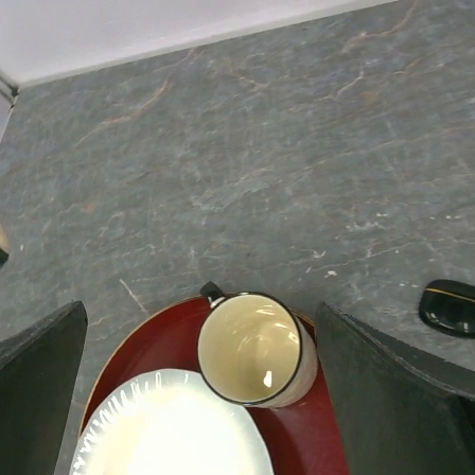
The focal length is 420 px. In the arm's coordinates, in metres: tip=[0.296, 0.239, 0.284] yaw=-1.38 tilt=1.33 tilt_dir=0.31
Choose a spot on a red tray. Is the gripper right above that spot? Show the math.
Red tray: pixel (312, 456)
Going straight down, the gripper lands at: (330, 394)
Gap right in the picture ≈ -0.021 m
Gap up in the picture ≈ -0.051 m
Picture right, in the arm's axes = (cos(yaw), sin(yaw)) = (cos(-1.38), sin(-1.38)) = (0.190, -0.982)
Picture up, in the arm's axes = (-sin(yaw), cos(yaw)) = (0.982, 0.190)
Move = gap right × picture right + gap up × picture up = -0.021 × (0.190, -0.982) + (-0.051) × (0.982, 0.190) = (-0.054, 0.011) m
New position = tip + move = (0.296, 0.239) + (-0.054, 0.011) = (0.242, 0.250) m
Length of the move = √((-0.054)² + 0.011²) = 0.055 m
Lined up (within 0.02 m)? 0.055 ≥ 0.02, so no
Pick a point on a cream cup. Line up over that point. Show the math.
Cream cup: pixel (256, 348)
Going straight down, the gripper lands at: (330, 394)
Gap right in the picture ≈ -0.062 m
Gap up in the picture ≈ 0.045 m
Picture right, in the arm's axes = (cos(yaw), sin(yaw)) = (cos(-1.38), sin(-1.38)) = (0.190, -0.982)
Picture up, in the arm's axes = (-sin(yaw), cos(yaw)) = (0.982, 0.190)
Move = gap right × picture right + gap up × picture up = -0.062 × (0.190, -0.982) + 0.045 × (0.982, 0.190) = (0.032, 0.069) m
New position = tip + move = (0.296, 0.239) + (0.032, 0.069) = (0.328, 0.308) m
Length of the move = √(0.032² + 0.069²) = 0.076 m
Lined up already (within 0.02 m)? 0.076 ≥ 0.02, so no
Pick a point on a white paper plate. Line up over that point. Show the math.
White paper plate: pixel (170, 445)
Going straight down, the gripper lands at: (330, 394)
Gap right in the picture ≈ -0.152 m
Gap up in the picture ≈ -0.042 m
Picture right, in the arm's axes = (cos(yaw), sin(yaw)) = (cos(-1.38), sin(-1.38)) = (0.190, -0.982)
Picture up, in the arm's axes = (-sin(yaw), cos(yaw)) = (0.982, 0.190)
Move = gap right × picture right + gap up × picture up = -0.152 × (0.190, -0.982) + (-0.042) × (0.982, 0.190) = (-0.070, 0.141) m
New position = tip + move = (0.296, 0.239) + (-0.070, 0.141) = (0.226, 0.380) m
Length of the move = √((-0.070)² + 0.141²) = 0.157 m
Lined up already (within 0.02 m)? 0.157 ≥ 0.02, so no
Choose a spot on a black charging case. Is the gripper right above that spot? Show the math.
Black charging case: pixel (457, 308)
Going straight down, the gripper lands at: (330, 394)
Gap right in the picture ≈ 0.113 m
Gap up in the picture ≈ 0.058 m
Picture right, in the arm's axes = (cos(yaw), sin(yaw)) = (cos(-1.38), sin(-1.38)) = (0.190, -0.982)
Picture up, in the arm's axes = (-sin(yaw), cos(yaw)) = (0.982, 0.190)
Move = gap right × picture right + gap up × picture up = 0.113 × (0.190, -0.982) + 0.058 × (0.982, 0.190) = (0.078, -0.100) m
New position = tip + move = (0.296, 0.239) + (0.078, -0.100) = (0.374, 0.139) m
Length of the move = √(0.078² + (-0.100)²) = 0.127 m
Lined up (within 0.02 m)? 0.127 ≥ 0.02, so no
